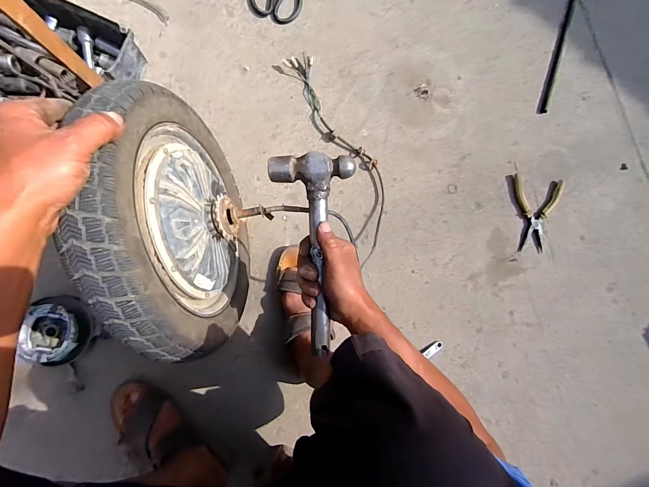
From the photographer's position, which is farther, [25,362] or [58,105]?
[25,362]

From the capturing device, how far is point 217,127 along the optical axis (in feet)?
1.953

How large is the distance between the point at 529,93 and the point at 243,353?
786 millimetres

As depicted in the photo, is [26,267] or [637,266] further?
[637,266]

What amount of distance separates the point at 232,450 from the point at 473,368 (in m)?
0.511

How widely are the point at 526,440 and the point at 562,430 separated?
0.263ft

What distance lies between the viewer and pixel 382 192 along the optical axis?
63.7 cm

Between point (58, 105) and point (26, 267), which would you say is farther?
point (58, 105)

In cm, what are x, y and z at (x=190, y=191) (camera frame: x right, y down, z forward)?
(-16.6, -6.4, 38.0)

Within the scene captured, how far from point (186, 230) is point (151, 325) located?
0.114m

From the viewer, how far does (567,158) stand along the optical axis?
0.634 meters

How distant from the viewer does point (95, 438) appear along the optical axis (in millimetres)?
557

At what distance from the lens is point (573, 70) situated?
62.5 centimetres

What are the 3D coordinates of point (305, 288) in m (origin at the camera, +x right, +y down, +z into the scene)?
(-0.025, 0.057, 0.391)

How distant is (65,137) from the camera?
234mm

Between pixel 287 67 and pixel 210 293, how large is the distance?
0.462 metres

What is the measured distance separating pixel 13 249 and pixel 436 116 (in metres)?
0.677

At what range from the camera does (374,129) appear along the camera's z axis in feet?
2.095

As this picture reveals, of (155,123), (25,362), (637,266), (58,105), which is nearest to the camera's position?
(58,105)

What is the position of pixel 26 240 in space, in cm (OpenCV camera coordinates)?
(-21.6, -0.2, 22.3)

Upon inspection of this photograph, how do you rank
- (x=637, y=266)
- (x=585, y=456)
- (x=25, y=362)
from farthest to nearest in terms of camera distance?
1. (x=585, y=456)
2. (x=637, y=266)
3. (x=25, y=362)

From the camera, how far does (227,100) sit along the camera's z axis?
1.960ft

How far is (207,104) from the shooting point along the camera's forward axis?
589 millimetres
